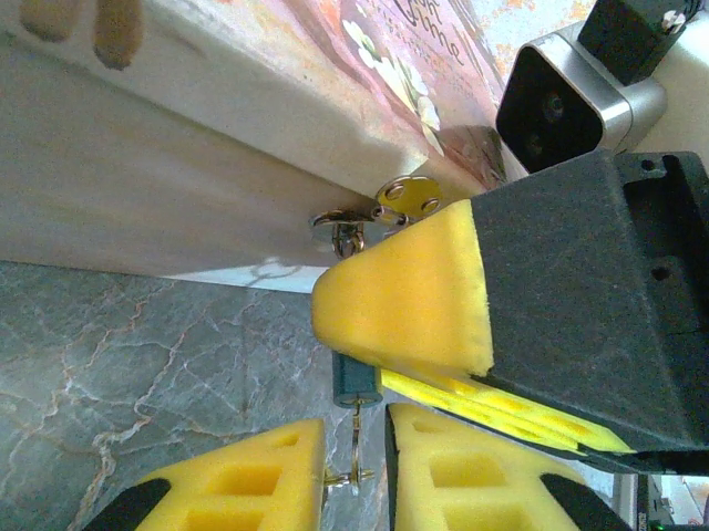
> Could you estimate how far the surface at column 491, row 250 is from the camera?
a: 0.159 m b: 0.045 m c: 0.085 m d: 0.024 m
c
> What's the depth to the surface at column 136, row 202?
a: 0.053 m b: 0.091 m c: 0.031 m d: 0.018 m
b
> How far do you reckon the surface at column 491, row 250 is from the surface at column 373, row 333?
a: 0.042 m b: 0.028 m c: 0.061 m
b
